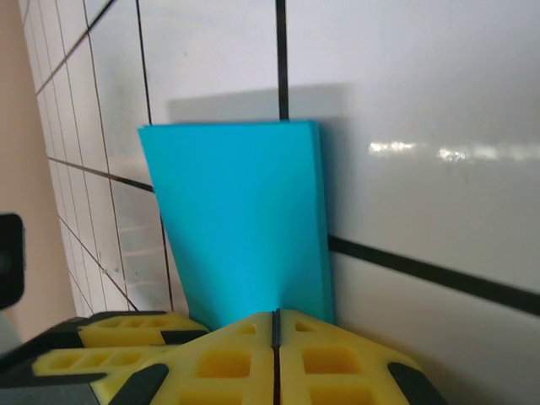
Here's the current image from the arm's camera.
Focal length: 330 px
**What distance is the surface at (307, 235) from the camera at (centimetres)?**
~8.3cm

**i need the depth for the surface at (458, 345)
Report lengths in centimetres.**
~6.2cm

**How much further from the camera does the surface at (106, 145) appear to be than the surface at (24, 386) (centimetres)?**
~13.1cm

